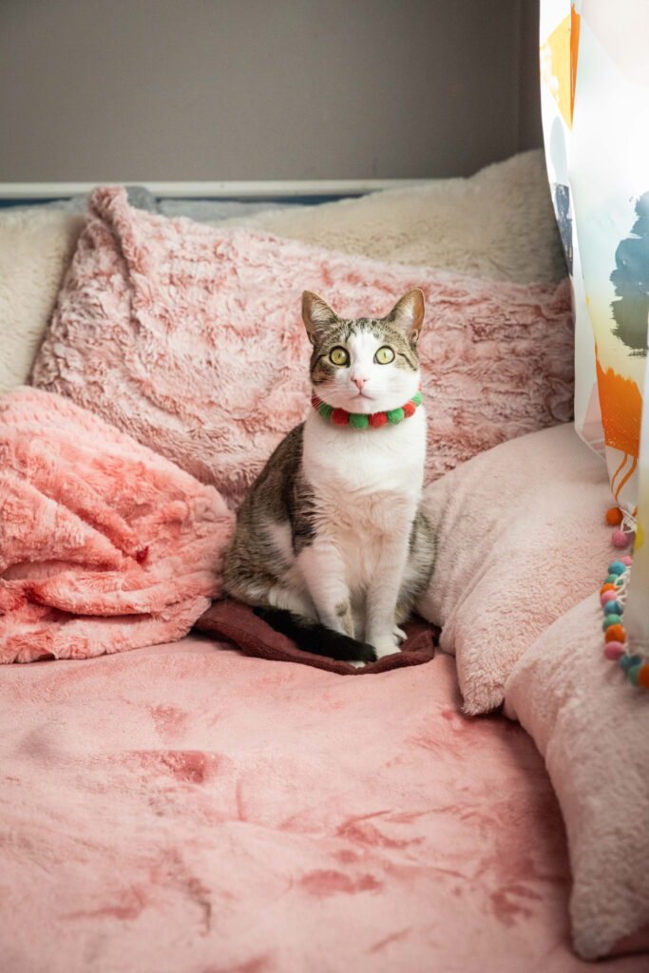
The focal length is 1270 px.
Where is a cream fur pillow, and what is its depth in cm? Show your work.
Position in the image: (443, 225)
Edges: (218, 225), (554, 221)
Span in pixels = √((554 − 218)² + (225 − 221)²) = 336 px
True span ≈ 41.9 cm
Distance = focal length × true span / span in pixels = 1270 × 41.9 / 336 = 158.4 cm
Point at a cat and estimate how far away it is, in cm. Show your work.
Position in the image: (342, 495)
Edges: (316, 653), (410, 291)
Span in pixels = √((410 − 316)² + (653 − 291)²) = 374 px
True span ≈ 37.5 cm
Distance = focal length × true span / span in pixels = 1270 × 37.5 / 374 = 127.3 cm
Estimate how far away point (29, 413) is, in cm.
141.3
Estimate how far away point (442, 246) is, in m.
1.567
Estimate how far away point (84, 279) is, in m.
1.515
